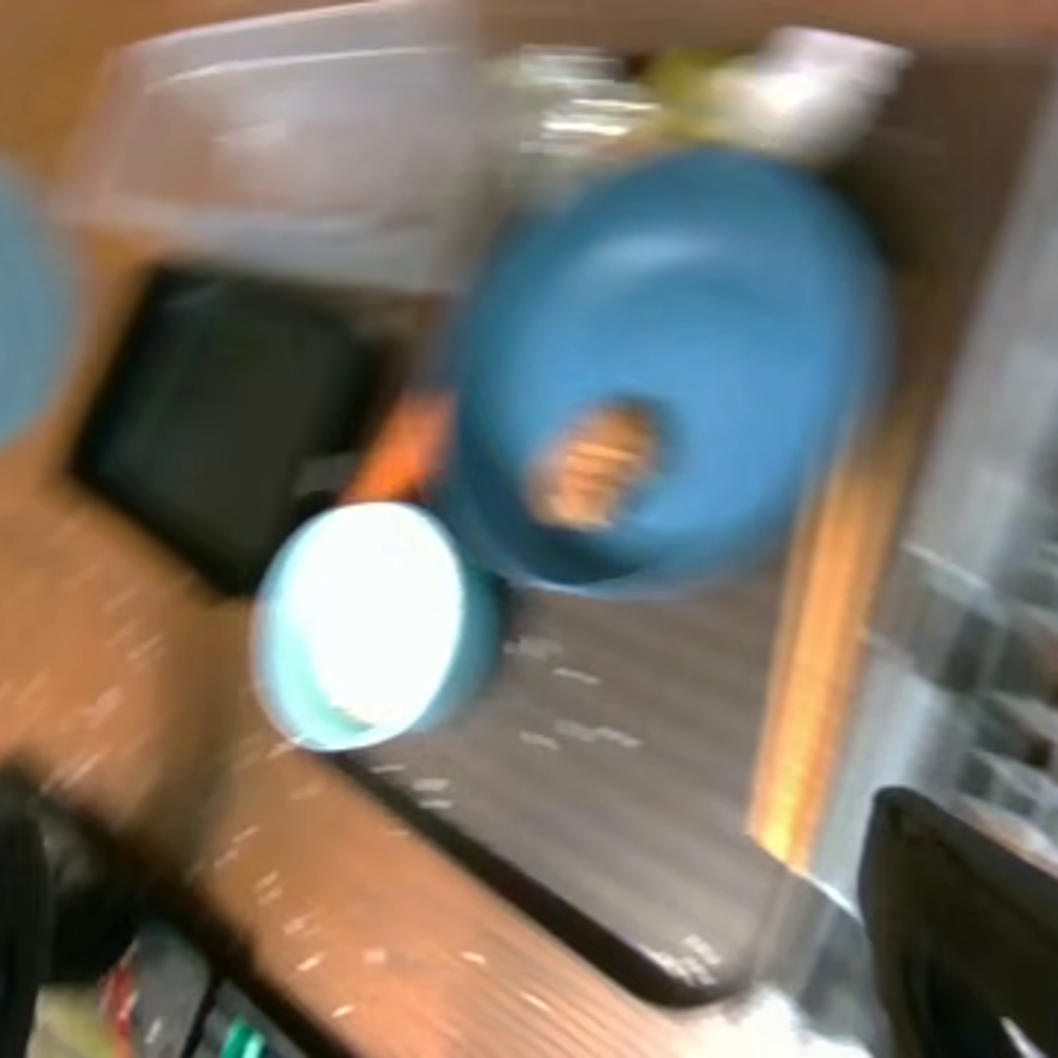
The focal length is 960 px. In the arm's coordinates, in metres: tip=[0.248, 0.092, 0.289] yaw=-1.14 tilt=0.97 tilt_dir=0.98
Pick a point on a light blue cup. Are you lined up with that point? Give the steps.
Light blue cup: pixel (377, 612)
Going straight down, the gripper lands at: (998, 874)
Error right in the image ≈ -0.265 m
Error up in the image ≈ 0.126 m
Image right, in the arm's axes = (cos(yaw), sin(yaw)) = (cos(-1.14), sin(-1.14)) = (0.418, -0.909)
Image up, in the arm's axes = (-sin(yaw), cos(yaw)) = (0.909, 0.418)
Move = error right × image right + error up × image up = -0.265 × (0.418, -0.909) + 0.126 × (0.909, 0.418) = (0.004, 0.294) m
New position = tip + move = (0.248, 0.092) + (0.004, 0.294) = (0.252, 0.386) m
Distance to move = √(0.004² + 0.294²) = 0.294 m
Lined up (within 0.02 m)? 0.294 ≥ 0.02, so no
